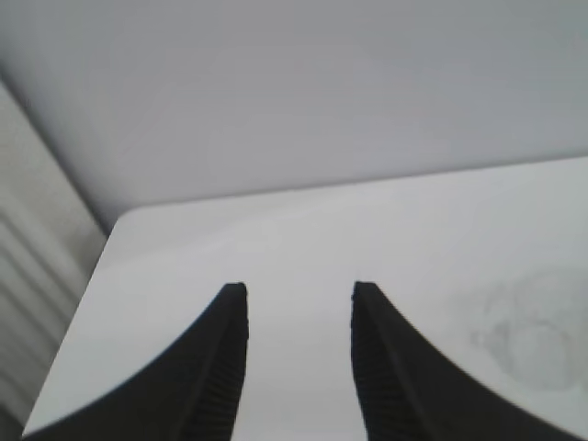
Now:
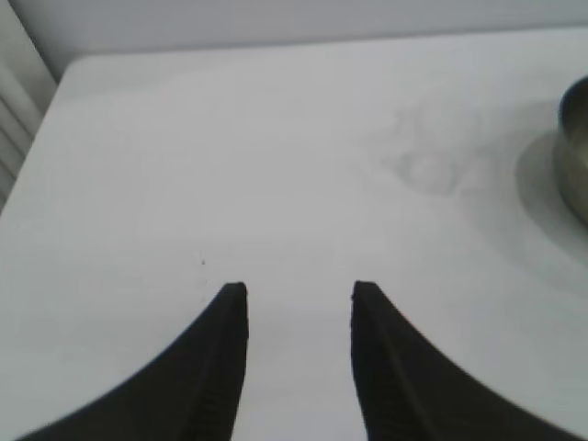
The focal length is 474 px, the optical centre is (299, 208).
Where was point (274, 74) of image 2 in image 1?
[330, 220]
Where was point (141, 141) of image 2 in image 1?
[186, 310]
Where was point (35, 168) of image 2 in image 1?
[72, 349]
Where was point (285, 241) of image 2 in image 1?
out of view
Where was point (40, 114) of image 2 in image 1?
[87, 275]
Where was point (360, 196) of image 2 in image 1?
hidden
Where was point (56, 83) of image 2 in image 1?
[106, 236]
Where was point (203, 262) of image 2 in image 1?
out of view
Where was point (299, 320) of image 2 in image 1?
out of view
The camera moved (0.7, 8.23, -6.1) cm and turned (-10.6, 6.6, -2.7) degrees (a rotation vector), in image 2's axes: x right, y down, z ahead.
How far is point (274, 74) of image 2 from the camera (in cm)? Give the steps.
Same point in image 1: (330, 220)
Lens distortion: small
Without the rotation = (330, 220) rotated by (10.6, -6.6, 2.7) degrees = (277, 132)
Disparity in y = 132 - 74 = 58 px
Pixels from centre = 132 - 208 = -76 px
Depth = (focal length × move down - pixels from centre × move ahead) / disparity = (474 × 8.23 - (-76) × (-6.1)) / 58 = (3901.02 - 463.6) / 58 = 3437.42 / 58 = 59.3 cm
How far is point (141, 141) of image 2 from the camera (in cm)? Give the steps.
Same point in image 1: (186, 310)
Lens distortion: small
Without the rotation = (186, 310) rotated by (10.6, -6.6, 2.7) degrees = (127, 216)
Disparity in y = 216 - 141 = 75 px
Pixels from centre = 216 - 208 = 8 px
Depth = (focal length × move down - pixels from centre × move ahead) / disparity = (474 × 8.23 - 8 × (-6.1)) / 75 = (3901.02 - (-48.8)) / 75 = 3949.82 / 75 = 52.7 cm
